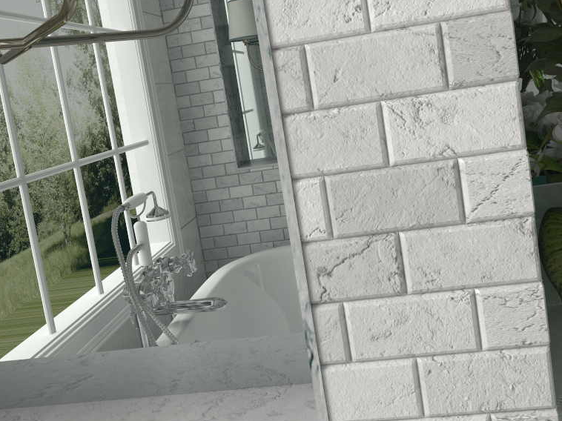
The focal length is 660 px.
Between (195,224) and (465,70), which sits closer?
(465,70)

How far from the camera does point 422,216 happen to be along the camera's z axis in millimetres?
659

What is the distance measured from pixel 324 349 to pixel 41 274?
450mm

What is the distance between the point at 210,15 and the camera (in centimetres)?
83

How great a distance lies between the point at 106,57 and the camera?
0.86m

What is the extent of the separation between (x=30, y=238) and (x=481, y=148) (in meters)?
0.62

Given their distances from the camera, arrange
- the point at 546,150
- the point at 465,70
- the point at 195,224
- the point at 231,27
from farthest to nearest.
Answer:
the point at 546,150 > the point at 195,224 > the point at 231,27 > the point at 465,70

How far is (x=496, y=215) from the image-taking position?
2.13 ft

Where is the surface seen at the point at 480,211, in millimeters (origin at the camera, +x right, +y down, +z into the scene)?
(196, 1, 651)

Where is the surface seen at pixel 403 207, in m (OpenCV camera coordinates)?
(0.12, 0.00, 0.66)

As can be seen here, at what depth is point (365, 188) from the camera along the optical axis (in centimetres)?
66

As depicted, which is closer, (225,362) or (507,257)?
(507,257)

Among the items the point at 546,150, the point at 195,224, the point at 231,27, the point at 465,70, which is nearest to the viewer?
the point at 465,70

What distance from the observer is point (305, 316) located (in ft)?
2.28

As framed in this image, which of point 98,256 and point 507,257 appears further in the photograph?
point 98,256

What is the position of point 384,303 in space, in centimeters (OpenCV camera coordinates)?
(11, 9, 68)

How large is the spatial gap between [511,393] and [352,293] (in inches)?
7.4

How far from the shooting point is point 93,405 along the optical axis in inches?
37.3

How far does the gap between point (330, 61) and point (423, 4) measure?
4.1 inches

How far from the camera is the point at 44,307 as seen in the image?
0.94 meters

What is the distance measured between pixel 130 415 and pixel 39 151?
0.38 meters

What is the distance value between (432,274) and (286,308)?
27 centimetres

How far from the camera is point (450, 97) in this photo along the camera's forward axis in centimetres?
63
